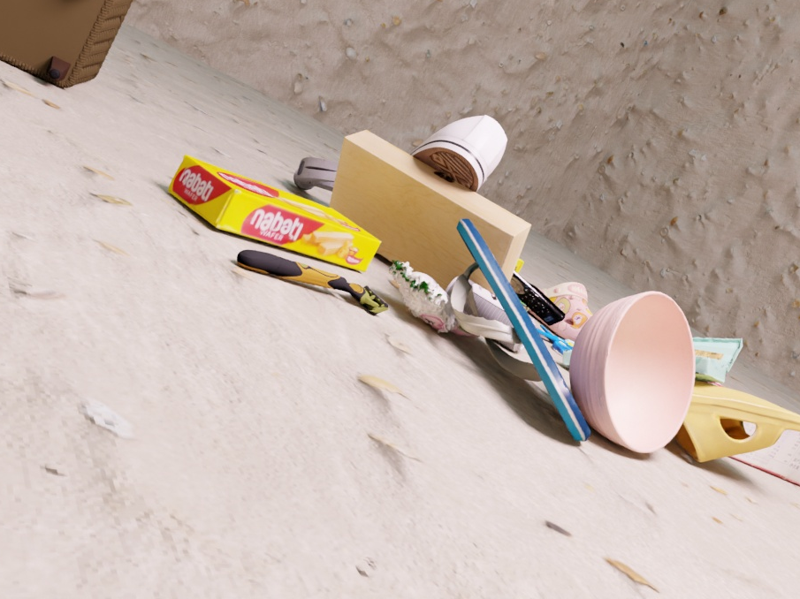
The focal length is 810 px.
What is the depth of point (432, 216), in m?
0.975
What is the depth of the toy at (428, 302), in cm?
82.1
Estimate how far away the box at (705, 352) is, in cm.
98.7
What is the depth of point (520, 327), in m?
0.750
